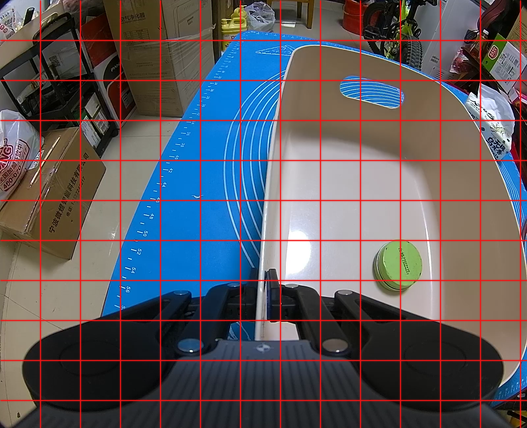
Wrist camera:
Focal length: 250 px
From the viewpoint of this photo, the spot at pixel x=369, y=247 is 0.228 meters away.
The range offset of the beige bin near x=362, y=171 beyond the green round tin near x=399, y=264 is 0.070 meters.
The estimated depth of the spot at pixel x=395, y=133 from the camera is 0.270 meters.
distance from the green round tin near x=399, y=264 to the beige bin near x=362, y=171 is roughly 0.121 meters
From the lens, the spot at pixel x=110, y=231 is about 0.690 meters away.
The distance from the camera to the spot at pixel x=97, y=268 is 0.630 meters.
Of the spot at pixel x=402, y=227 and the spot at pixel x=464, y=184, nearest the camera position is the spot at pixel x=464, y=184.
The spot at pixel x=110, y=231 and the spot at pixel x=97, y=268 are 0.131 meters apart.
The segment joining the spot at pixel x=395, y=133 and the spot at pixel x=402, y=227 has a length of 0.122 meters.
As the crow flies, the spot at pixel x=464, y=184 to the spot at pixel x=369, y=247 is 0.127 meters.
